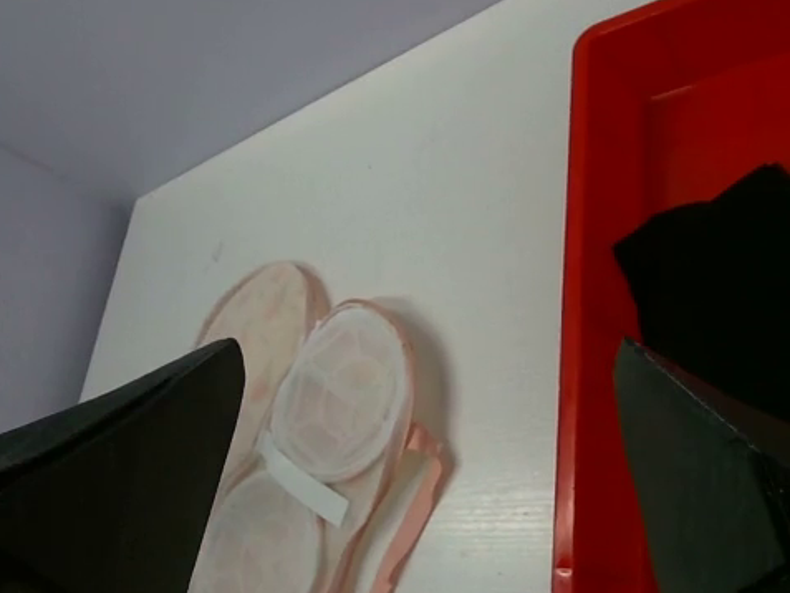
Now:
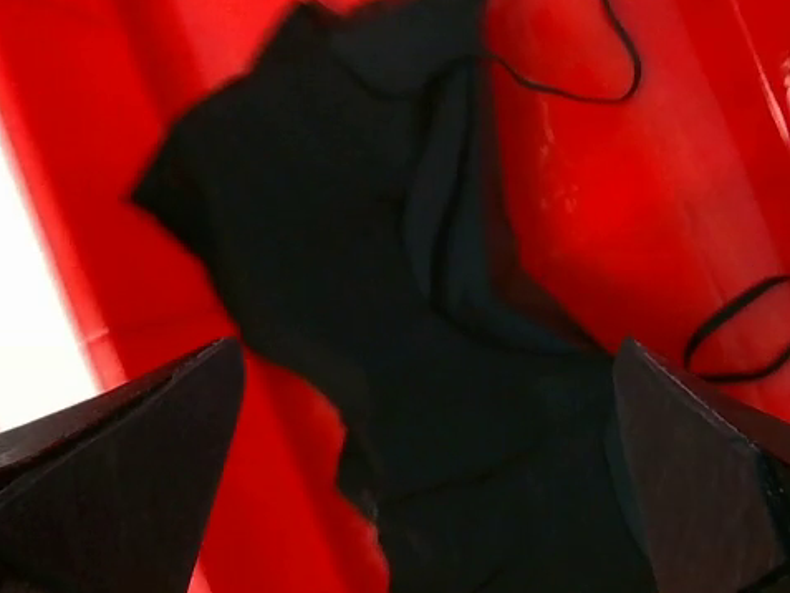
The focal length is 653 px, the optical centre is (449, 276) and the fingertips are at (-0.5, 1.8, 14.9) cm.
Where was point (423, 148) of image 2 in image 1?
out of view
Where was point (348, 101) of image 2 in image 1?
[786, 222]
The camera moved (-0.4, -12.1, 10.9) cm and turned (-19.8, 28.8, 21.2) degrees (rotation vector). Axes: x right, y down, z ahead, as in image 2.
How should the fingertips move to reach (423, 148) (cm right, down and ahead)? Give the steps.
Same point in image 1: out of view, so can't triangulate
Estimated depth ≈ 24.4 cm
Right of the camera = (x - centre x) · depth / focal length = (423 - 449) · 24.4 / 653 = -1.0 cm
Down from the camera = (y - centre y) · depth / focal length = (148 - 276) · 24.4 / 653 = -4.8 cm
From the fingertips = (right, down, depth) - fingertips = (-1.0, -4.8, 24.4) - (-0.5, 1.8, 14.9) = (-0.5, -6.6, 9.5) cm
Between the fingers? no
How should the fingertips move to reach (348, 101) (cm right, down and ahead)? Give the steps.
Same point in image 1: (786, 222)
Lens distortion: small
Corrected for the turn = (786, 222) rotated by (19.8, -28.8, -21.2) degrees = (368, -64)
Shift in y = -64 - 101 = -165 px
Pixels from centre = -64 - 276 = -340 px
Depth = (focal length · move down - pixels from centre · move ahead) / shift = (653 · (-12.1) - (-340) · 10.9) / (-165) = (-7901.3 - (-3706)) / (-165) = -4195.3 / (-165) = 25.4 cm
Right of the camera = (x - centre x) · depth / focal length = (348 - 449) · 25.4 / 653 = -3.9 cm
Down from the camera = (y - centre y) · depth / focal length = (101 - 276) · 25.4 / 653 = -6.8 cm
From the fingertips = (right, down, depth) - fingertips = (-3.9, -6.8, 25.4) - (-0.5, 1.8, 14.9) = (-3.4, -8.6, 10.5) cm
Between the fingers? no
